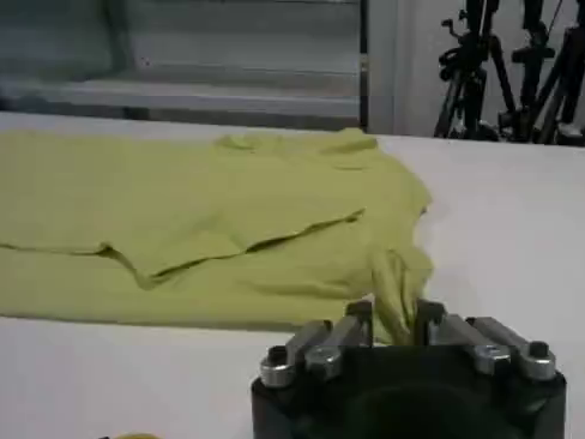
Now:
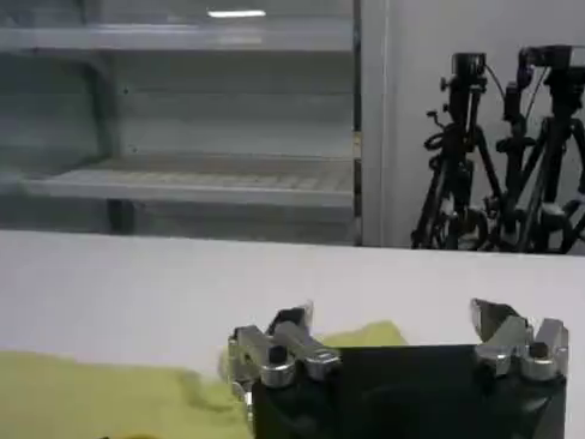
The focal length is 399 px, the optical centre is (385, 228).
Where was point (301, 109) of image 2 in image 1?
[313, 21]
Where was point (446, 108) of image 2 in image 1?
[462, 15]
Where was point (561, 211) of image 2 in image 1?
[578, 133]
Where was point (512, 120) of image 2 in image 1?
[532, 29]
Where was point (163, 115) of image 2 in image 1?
[175, 28]
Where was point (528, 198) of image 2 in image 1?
[543, 116]
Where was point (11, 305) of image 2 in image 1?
[24, 166]
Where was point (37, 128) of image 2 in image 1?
[50, 36]
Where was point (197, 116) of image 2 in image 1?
[208, 29]
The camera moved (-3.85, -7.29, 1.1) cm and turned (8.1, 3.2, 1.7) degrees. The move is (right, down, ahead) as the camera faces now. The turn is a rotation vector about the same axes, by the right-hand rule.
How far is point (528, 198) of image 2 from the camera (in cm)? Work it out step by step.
Same point in image 1: (543, 116)
Lens distortion: small
Without the rotation = (543, 116) rotated by (-8.1, -3.2, -1.7) degrees = (511, 172)
Parallax in y = 172 - 198 = -26 px
Pixels from centre = 172 - 228 = -56 px
Depth = (focal length * move down - pixels from centre * move ahead) / parallax = (399 * (-7.29) - (-56) * 1.1) / (-26) = (-2908.71 - (-61.6)) / (-26) = -2847.11 / (-26) = 109.5 cm
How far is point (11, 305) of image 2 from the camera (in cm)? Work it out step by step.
Same point in image 1: (24, 166)
Lens distortion: too large to triangulate
Depth ≈ 39.8 cm
